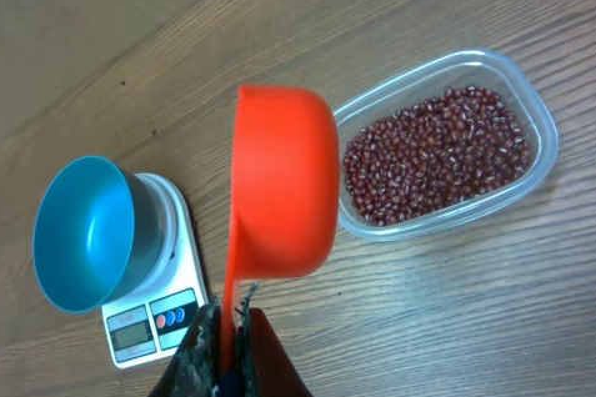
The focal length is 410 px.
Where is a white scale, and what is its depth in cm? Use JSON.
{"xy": [149, 317], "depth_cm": 46.5}
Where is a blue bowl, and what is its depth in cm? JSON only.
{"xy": [96, 225], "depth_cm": 50.8}
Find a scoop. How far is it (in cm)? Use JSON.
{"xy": [285, 166], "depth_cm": 9.2}
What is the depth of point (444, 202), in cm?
30.5
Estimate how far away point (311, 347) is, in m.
0.382
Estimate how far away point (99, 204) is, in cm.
50.6
